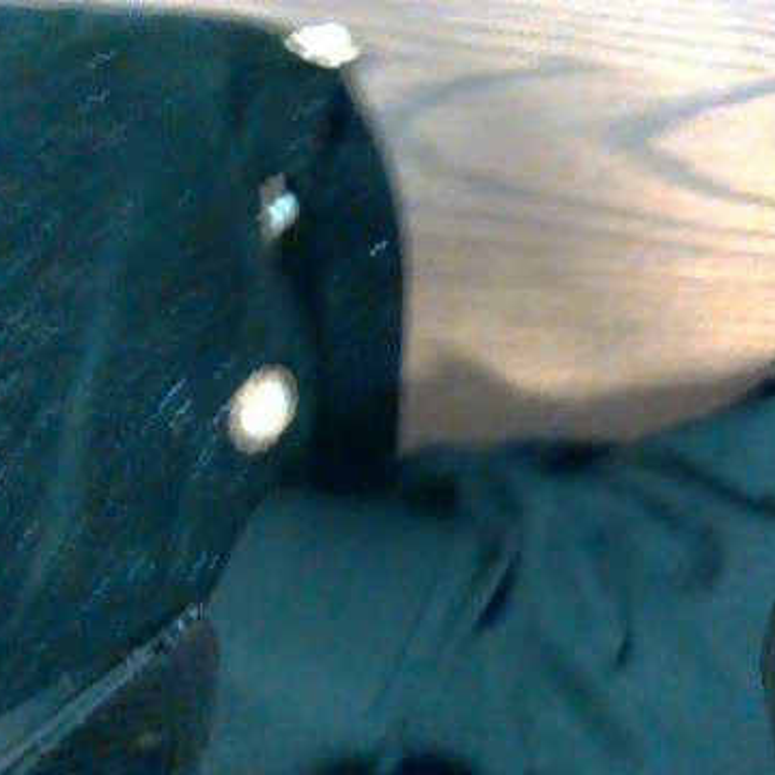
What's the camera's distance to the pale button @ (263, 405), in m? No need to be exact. 0.22 metres.
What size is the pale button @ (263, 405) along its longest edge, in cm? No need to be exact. 3 centimetres.
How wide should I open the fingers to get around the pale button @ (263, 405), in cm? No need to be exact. 2 centimetres.
